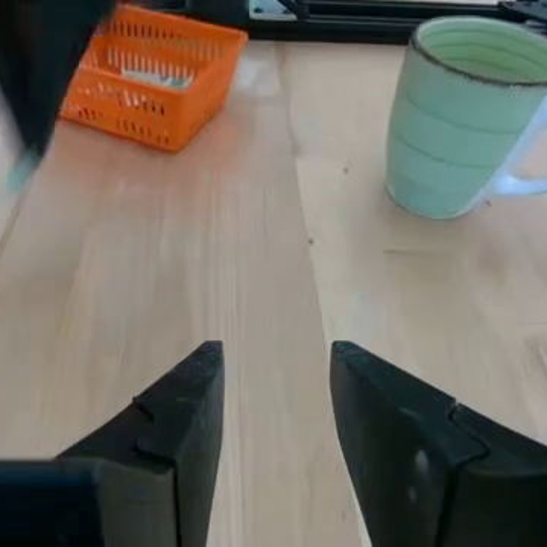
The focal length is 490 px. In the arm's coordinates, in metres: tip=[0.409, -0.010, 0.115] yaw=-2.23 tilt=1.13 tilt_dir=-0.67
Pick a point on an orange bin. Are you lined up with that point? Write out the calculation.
Orange bin: pixel (149, 50)
Where the gripper would land if it went straight down: (245, 534)
Offset right in the image ≈ -0.079 m
Offset up in the image ≈ 0.376 m
Image right, in the arm's axes = (cos(yaw), sin(yaw)) = (cos(-2.23), sin(-2.23)) = (-0.612, -0.790)
Image up, in the arm's axes = (-sin(yaw), cos(yaw)) = (0.790, -0.612)
Move = offset right × image right + offset up × image up = -0.079 × (-0.612, -0.790) + 0.376 × (0.790, -0.612) = (0.345, -0.168) m
New position = tip + move = (0.409, -0.010) + (0.345, -0.168) = (0.754, -0.178) m
Distance to move = √(0.345² + (-0.168)²) = 0.384 m
Lined up (within 0.02 m)? 0.384 ≥ 0.02, so no
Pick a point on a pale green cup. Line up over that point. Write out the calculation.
Pale green cup: pixel (500, 96)
Where the gripper would land if it went straight down: (245, 534)
Offset right in the image ≈ 0.128 m
Offset up in the image ≈ 0.178 m
Image right, in the arm's axes = (cos(yaw), sin(yaw)) = (cos(-2.23), sin(-2.23)) = (-0.612, -0.790)
Image up, in the arm's axes = (-sin(yaw), cos(yaw)) = (0.790, -0.612)
Move = offset right × image right + offset up × image up = 0.128 × (-0.612, -0.790) + 0.178 × (0.790, -0.612) = (0.062, -0.210) m
New position = tip + move = (0.409, -0.010) + (0.062, -0.210) = (0.471, -0.220) m
Distance to move = √(0.062² + (-0.210)²) = 0.219 m
Lined up before the move (within 0.02 m)? 0.219 ≥ 0.02, so no
